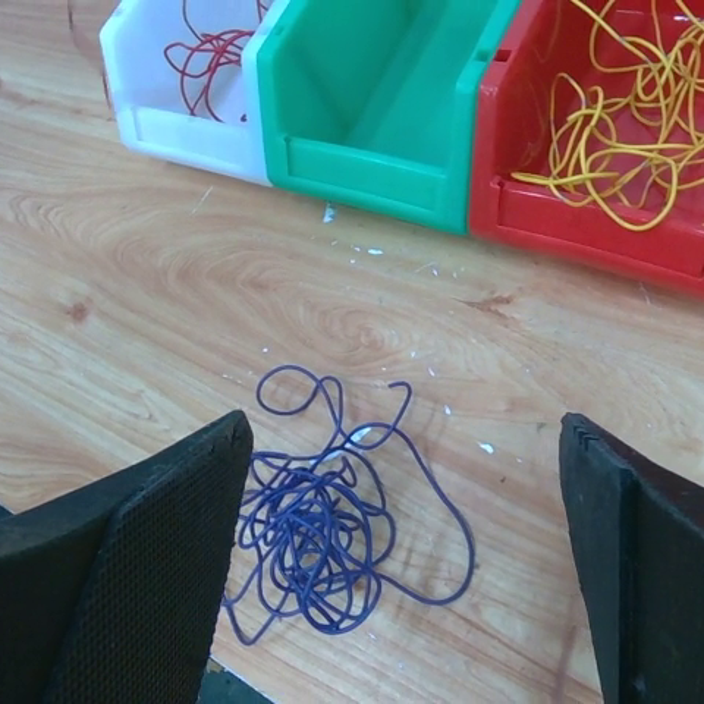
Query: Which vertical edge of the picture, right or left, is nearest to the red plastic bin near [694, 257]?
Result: right
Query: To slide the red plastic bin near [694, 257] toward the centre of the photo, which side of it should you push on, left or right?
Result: right
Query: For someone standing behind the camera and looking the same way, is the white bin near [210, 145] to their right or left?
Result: left
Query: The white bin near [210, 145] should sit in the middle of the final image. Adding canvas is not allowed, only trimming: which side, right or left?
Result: right
